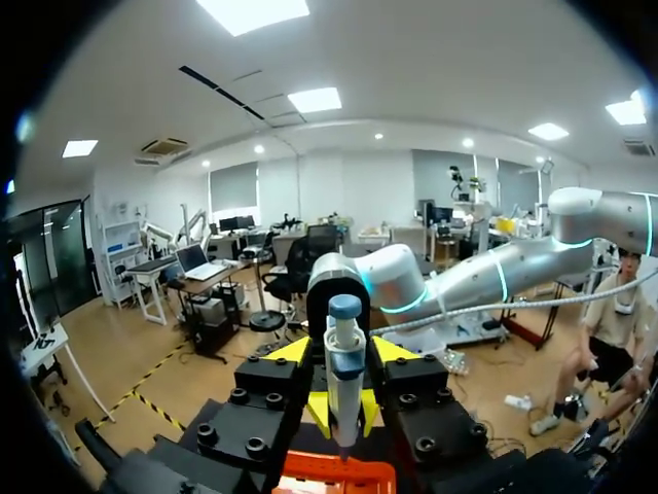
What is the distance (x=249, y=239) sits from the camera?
15.838 feet

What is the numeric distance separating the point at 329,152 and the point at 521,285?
4901 millimetres

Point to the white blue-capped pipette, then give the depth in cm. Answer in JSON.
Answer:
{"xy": [343, 331], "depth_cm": 11.7}

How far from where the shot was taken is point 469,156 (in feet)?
13.904

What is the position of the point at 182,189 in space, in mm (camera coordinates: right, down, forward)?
(-3947, -1692, 4263)

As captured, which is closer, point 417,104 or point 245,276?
point 417,104

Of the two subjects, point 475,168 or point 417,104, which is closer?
point 417,104

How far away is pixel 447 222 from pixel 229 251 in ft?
16.961

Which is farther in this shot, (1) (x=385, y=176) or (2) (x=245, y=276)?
(1) (x=385, y=176)

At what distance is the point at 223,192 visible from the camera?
5177 mm

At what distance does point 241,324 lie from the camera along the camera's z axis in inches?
85.96

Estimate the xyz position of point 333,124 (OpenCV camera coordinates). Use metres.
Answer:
(-0.090, -2.064, 2.940)

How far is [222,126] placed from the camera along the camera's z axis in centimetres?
250.6

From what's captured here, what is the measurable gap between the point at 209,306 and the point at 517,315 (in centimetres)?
356.7

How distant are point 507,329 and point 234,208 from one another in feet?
20.086

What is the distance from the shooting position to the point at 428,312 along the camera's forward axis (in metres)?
0.370

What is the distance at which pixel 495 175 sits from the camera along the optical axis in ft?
13.880

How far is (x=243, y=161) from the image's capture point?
4.625 m
